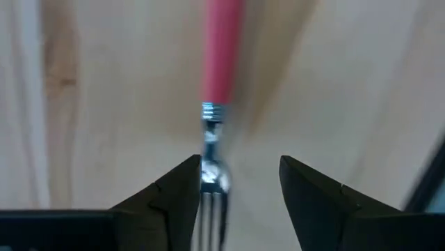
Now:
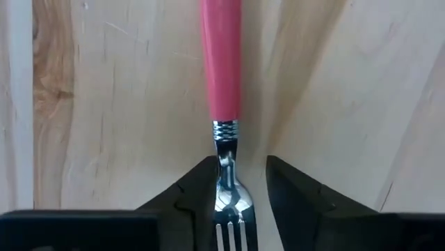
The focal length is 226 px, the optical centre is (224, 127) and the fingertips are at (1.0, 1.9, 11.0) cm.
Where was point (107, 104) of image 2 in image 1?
[105, 88]
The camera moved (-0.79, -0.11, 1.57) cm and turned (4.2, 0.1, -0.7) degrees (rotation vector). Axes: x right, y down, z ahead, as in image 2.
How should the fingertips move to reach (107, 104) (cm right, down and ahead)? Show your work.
Match in image 1: (105, 88)
Lens distortion: small
Corrected for the turn = (105, 88) rotated by (-4.2, -0.1, 0.7) degrees = (106, 103)
Disparity in x = 106 - 107 = -1 px, too small to triangulate
Depth ≈ 9.2 cm
Right of the camera = (x - centre x) × depth / focal length = (107 - 224) × 9.2 / 226 = -4.8 cm
Down from the camera = (y - centre y) × depth / focal length = (104 - 127) × 9.2 / 226 = -0.9 cm
From the fingertips = (right, down, depth) - fingertips = (-4.8, -0.9, 9.2) - (1.0, 1.9, 11.0) = (-5.8, -2.8, -1.8) cm
Between the fingers? no
